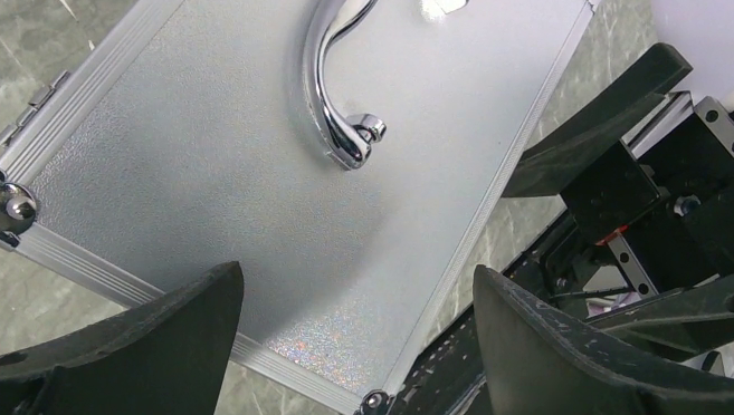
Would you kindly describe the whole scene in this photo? A flat, silvery case with metal edging and a curved, shiny handle lies on a marbled floor. Two dark gripper fingers reach in from the bottom of the view. More black mechanical parts can be seen on the right.
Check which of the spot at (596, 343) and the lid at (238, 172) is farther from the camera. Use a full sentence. Measured from the camera, the farther of the spot at (596, 343) and the lid at (238, 172) is the lid at (238, 172).
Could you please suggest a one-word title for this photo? Case
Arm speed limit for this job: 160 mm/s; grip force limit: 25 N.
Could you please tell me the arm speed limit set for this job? 160 mm/s
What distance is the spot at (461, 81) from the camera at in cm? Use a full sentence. The distance from the camera to the spot at (461, 81) is 20.3 centimetres.
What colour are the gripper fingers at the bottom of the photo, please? Black or dark grey
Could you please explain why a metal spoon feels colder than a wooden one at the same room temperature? Metal conducts heat away from your skin faster than wood does.
